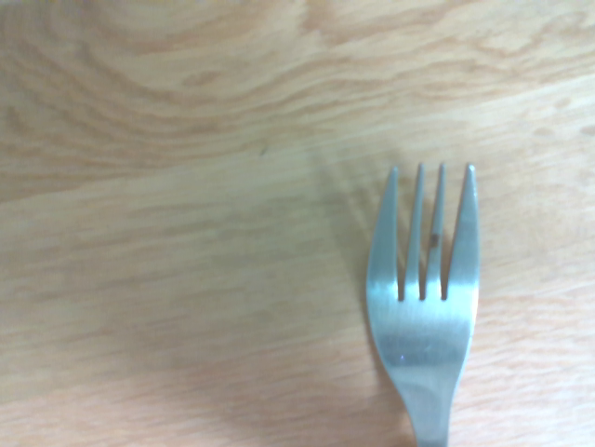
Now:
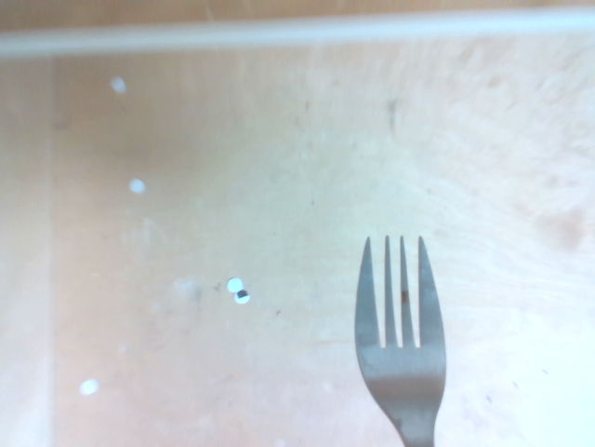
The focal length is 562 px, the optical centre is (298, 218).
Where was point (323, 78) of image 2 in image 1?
out of view
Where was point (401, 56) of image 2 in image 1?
out of view
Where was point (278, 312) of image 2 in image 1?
out of view
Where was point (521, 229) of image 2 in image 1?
out of view
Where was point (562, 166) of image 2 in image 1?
out of view
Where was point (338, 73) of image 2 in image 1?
out of view
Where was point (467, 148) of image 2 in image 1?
out of view
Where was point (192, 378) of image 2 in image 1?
out of view
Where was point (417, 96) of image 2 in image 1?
out of view
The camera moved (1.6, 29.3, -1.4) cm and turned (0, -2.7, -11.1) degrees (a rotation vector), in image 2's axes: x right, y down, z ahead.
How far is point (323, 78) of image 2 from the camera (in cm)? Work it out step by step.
In image 1: out of view, so can't triangulate
Depth by eye ≈ 33.2 cm
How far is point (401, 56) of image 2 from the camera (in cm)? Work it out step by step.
In image 1: out of view, so can't triangulate
Depth by eye ≈ 32.9 cm
